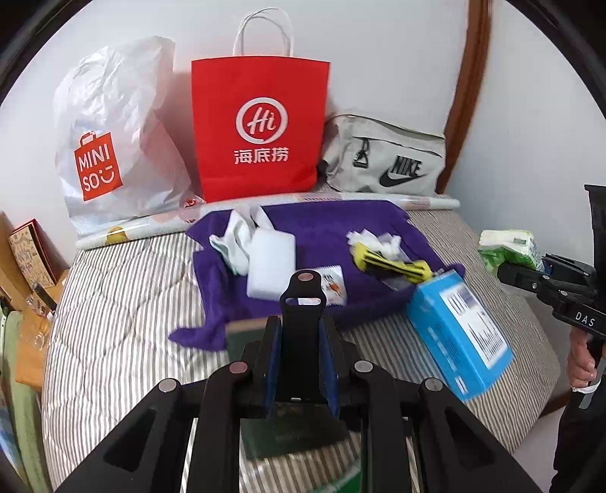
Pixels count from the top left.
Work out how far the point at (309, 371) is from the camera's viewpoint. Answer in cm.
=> 10.8cm
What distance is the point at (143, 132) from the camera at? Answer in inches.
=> 9.3in
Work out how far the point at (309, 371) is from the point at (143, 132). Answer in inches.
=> 13.8in
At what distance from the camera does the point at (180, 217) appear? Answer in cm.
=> 33.1cm
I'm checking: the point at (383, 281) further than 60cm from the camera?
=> no
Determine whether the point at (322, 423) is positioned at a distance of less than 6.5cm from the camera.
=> no
